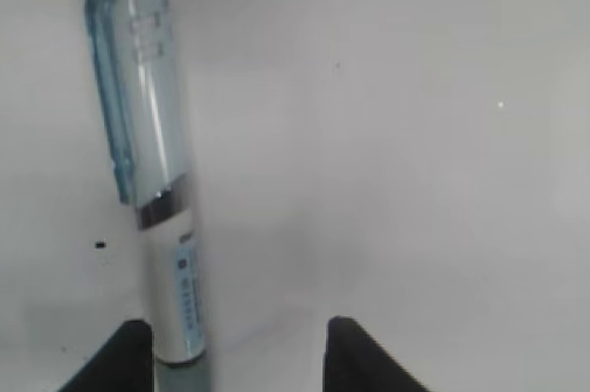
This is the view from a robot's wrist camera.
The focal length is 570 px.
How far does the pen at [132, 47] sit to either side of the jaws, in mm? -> About 20 mm left, I think.
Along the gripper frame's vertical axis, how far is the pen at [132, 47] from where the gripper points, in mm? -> Move the gripper 63 mm up.
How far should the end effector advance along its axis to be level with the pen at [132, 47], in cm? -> 0.7 cm in the pointing direction.
